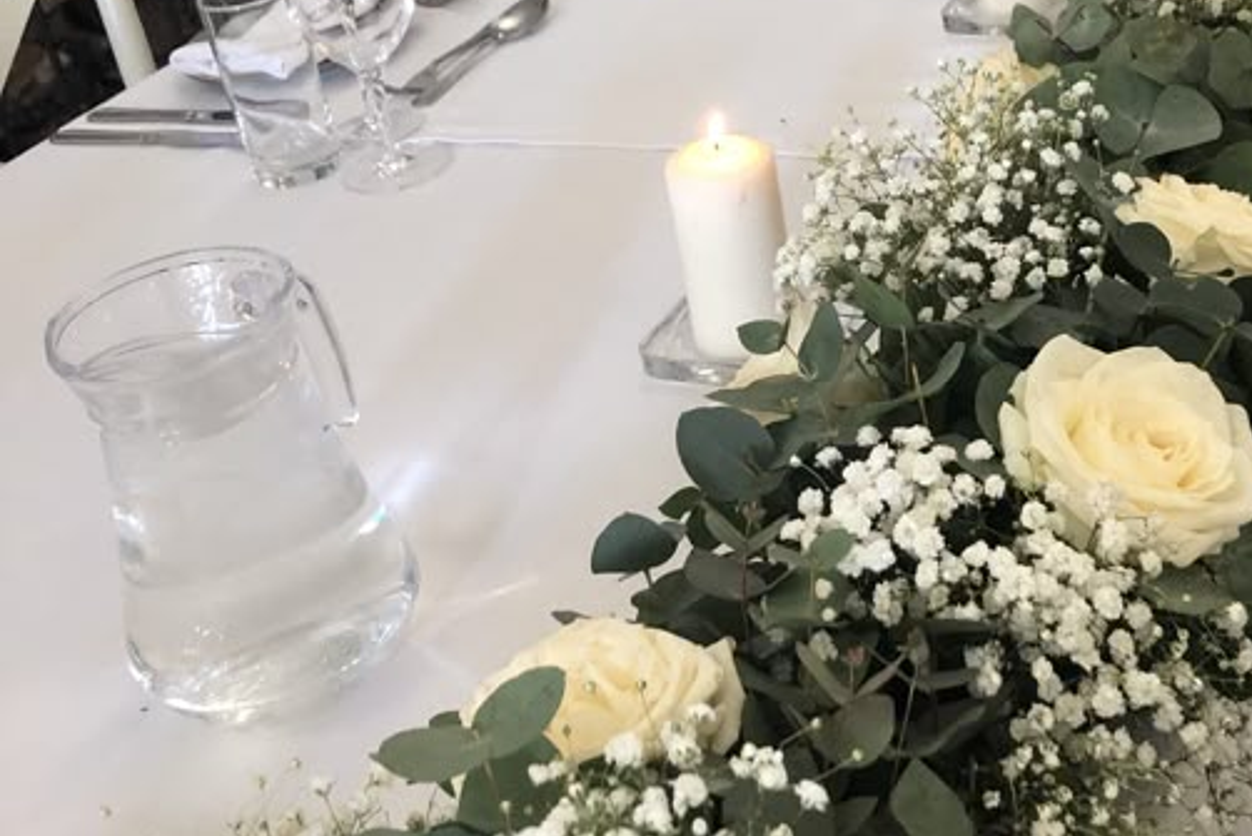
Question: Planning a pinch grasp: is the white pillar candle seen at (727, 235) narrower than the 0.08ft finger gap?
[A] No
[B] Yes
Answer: A

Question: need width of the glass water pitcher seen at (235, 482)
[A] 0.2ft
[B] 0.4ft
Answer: B

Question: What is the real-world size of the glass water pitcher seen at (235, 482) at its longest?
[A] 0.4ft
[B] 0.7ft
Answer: B

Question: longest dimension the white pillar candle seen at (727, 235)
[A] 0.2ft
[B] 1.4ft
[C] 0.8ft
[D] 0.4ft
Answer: D

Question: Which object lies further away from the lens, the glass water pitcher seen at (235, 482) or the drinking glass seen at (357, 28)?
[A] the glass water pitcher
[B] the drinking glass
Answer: B

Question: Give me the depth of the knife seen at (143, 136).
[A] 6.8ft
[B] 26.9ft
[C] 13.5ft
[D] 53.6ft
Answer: A

